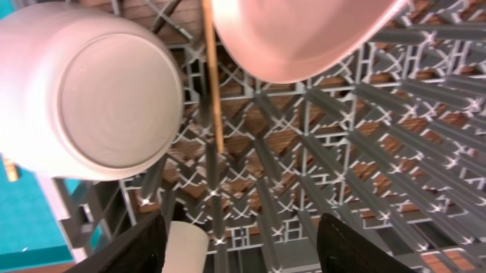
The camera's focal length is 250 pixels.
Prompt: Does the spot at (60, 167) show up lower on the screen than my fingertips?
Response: No.

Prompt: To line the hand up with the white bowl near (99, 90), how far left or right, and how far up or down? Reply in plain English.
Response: Getting the TCP in line with the white bowl near (99, 90) takes 7.7 cm left and 3.8 cm up.

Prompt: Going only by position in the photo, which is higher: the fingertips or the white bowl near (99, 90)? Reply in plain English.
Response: In the photo, the white bowl near (99, 90) appears higher than the fingertips.

